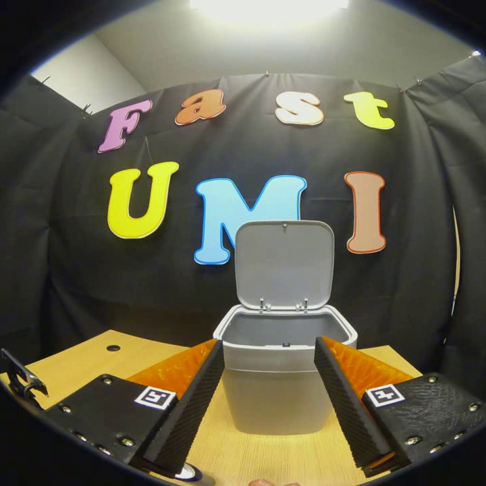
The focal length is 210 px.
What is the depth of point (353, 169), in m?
0.610
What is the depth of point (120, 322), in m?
0.644
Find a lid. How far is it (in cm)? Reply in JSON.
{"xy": [285, 248], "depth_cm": 40.0}
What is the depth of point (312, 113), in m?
0.616
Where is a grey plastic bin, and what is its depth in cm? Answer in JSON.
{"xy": [270, 328], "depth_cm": 41.8}
